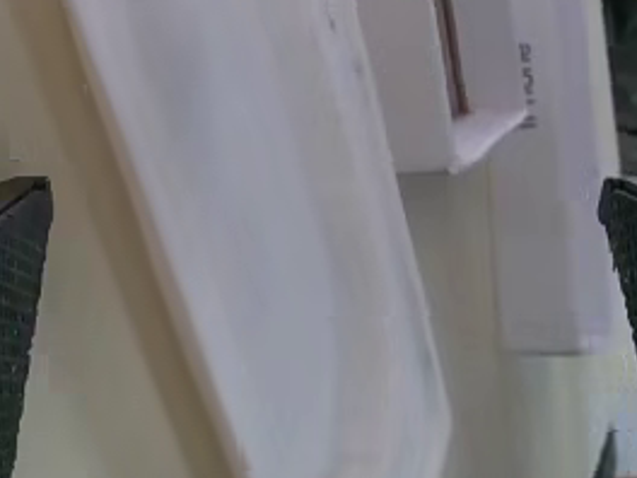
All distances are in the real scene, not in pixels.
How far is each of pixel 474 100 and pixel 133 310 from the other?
18.9 centimetres

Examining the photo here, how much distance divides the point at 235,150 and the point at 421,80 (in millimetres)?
76

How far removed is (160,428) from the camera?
128 mm

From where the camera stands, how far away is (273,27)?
0.539 feet

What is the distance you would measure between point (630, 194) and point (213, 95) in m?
0.07

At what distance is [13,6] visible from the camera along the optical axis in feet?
0.34

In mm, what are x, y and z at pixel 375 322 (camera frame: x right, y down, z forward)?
(11, 17, 203)

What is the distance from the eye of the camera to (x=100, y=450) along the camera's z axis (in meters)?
0.12

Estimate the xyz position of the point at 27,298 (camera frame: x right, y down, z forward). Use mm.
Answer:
(-29, 6, 95)

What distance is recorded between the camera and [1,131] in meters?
0.10

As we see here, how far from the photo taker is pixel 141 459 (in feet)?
0.41

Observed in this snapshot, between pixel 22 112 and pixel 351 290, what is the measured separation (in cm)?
10.1

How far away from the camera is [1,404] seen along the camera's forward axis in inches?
3.36

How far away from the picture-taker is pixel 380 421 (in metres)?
0.20

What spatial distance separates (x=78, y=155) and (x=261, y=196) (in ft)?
0.17

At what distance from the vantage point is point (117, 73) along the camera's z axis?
0.369 ft

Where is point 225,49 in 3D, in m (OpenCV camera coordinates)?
(-0.015, -0.030, 0.150)

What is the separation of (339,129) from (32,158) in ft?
0.29
